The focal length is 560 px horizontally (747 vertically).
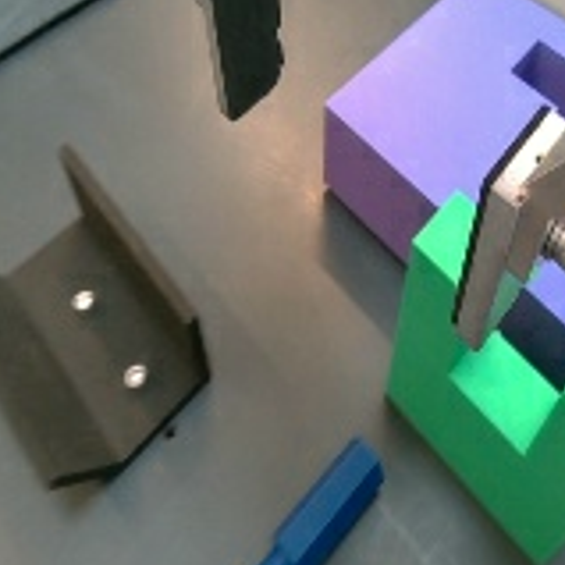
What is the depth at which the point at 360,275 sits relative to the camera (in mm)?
332

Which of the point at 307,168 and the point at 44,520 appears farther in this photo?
the point at 307,168

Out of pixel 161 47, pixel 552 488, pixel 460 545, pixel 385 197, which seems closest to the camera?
pixel 552 488

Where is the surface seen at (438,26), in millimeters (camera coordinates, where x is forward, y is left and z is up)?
(348, -100, 122)

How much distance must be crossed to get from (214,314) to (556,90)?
0.799ft

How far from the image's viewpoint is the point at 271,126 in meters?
0.390

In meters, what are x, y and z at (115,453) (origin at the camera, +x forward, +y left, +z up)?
(0.282, 0.083, -0.064)

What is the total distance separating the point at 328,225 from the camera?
35.0 centimetres

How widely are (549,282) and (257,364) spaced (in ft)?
0.508

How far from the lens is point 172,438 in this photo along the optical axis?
0.292 m

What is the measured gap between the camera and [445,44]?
34.0cm

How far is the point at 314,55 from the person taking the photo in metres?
0.422

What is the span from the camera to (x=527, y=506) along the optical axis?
237mm

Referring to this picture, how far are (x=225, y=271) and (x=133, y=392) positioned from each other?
77 mm

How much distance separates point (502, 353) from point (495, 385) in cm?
1.3

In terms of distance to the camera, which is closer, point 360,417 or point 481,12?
point 360,417

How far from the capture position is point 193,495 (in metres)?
0.278

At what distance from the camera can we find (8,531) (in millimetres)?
275

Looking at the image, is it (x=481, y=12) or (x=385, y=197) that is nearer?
(x=385, y=197)

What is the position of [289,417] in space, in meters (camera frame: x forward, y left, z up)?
(0.295, -0.004, -0.054)

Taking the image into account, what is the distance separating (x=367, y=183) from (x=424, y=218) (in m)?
0.041

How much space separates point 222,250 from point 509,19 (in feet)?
0.708

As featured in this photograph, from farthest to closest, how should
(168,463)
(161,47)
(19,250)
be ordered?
(161,47)
(19,250)
(168,463)
